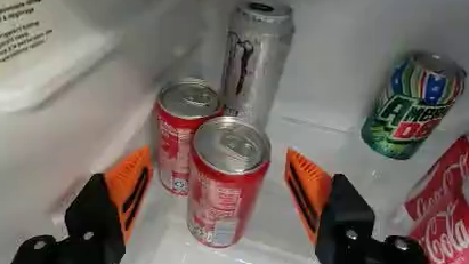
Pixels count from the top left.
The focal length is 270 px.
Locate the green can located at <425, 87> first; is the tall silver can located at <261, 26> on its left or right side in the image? left
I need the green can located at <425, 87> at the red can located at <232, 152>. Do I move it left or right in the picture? left
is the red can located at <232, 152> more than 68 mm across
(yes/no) No.
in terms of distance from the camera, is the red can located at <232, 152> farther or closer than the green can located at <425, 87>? closer
